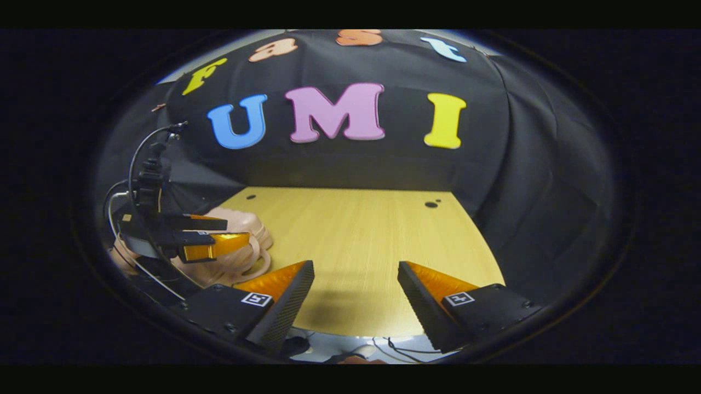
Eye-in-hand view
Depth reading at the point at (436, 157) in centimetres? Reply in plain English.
I'd say 69.0 cm.
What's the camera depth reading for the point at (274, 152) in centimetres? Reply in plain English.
I'd estimate 75.3 cm.
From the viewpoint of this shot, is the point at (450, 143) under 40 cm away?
No
